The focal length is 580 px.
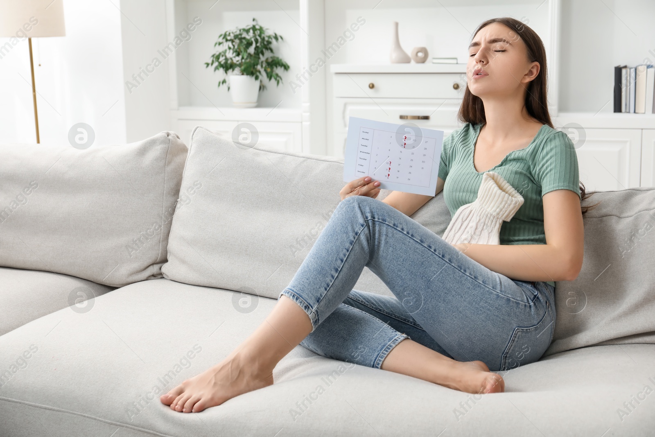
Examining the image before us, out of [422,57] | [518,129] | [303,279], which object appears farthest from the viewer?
[422,57]

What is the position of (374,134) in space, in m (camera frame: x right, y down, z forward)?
(0.11, -0.19, 1.34)

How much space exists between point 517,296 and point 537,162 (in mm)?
317

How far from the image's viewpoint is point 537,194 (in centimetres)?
127

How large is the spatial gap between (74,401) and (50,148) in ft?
3.20

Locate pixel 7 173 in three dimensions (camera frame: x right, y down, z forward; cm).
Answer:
(-99, -14, 181)

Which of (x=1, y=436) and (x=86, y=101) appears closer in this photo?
(x=1, y=436)

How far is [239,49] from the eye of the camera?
140 inches

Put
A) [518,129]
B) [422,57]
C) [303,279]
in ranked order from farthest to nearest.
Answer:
1. [422,57]
2. [518,129]
3. [303,279]

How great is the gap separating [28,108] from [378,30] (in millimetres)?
2239

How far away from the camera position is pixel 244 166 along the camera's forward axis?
1.61 meters

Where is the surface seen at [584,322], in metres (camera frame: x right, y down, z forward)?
(0.55, 0.22, 1.25)

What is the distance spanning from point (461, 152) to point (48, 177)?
122 cm

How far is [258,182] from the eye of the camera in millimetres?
1588

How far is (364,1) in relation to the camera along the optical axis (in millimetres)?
3541

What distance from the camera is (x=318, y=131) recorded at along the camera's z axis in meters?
3.53

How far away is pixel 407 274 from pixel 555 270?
301 mm

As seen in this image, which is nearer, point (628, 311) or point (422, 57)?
point (628, 311)

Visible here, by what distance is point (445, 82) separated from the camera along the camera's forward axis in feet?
10.1

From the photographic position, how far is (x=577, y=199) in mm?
1197

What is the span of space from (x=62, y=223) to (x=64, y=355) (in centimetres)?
61

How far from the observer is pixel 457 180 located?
1.37m

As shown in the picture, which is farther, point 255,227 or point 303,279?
point 255,227
